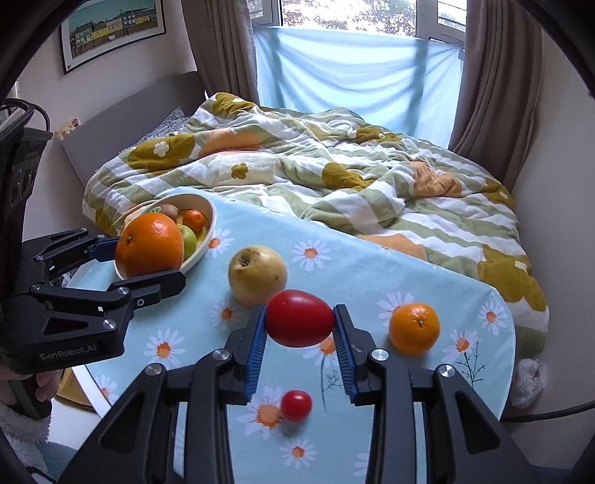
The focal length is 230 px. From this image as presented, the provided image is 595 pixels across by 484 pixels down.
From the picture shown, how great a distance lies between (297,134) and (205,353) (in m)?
0.888

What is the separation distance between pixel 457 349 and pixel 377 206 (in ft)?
1.393

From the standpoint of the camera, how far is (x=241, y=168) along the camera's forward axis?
75.1 centimetres

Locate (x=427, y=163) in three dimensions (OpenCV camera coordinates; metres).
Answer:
(0.526, -0.370, 0.764)

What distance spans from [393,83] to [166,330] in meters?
1.497

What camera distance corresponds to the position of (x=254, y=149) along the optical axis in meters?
0.866

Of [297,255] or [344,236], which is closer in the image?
[297,255]

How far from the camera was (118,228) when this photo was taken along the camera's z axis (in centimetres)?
72.8

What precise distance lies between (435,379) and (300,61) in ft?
5.351

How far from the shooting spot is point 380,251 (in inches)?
12.47

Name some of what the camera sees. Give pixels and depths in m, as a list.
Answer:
- red tomato [299,323]: 0.105 m
- pear [257,274]: 0.236 m
- small tomato [296,405]: 0.179 m

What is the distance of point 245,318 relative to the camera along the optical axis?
0.865 feet

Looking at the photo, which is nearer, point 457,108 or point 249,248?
point 249,248

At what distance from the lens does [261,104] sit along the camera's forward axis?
136.3 centimetres

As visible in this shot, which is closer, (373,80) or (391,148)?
(391,148)

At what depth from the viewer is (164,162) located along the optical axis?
2.668 feet

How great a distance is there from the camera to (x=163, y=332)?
0.822ft

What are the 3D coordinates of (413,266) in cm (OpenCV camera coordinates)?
(16.4, 1.7, 29.6)
